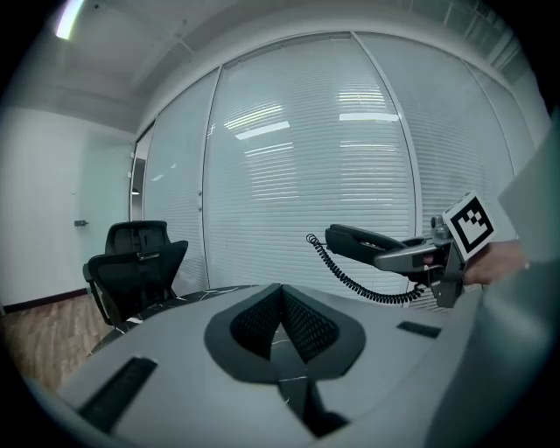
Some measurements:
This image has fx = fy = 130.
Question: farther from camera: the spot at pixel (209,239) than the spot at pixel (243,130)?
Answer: Yes

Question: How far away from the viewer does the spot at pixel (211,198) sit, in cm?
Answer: 71.6

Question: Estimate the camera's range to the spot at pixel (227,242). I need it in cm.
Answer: 69.3

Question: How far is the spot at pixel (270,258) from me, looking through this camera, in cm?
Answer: 61.5

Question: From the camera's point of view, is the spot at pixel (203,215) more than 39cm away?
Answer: Yes

